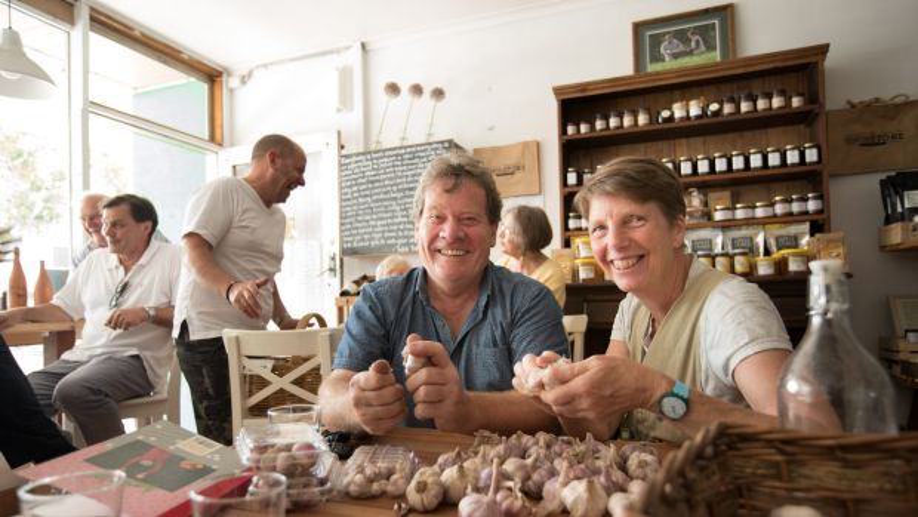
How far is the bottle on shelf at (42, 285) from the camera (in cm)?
297.9
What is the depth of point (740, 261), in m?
3.414
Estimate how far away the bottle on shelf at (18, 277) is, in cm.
284.4
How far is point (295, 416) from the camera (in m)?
0.896
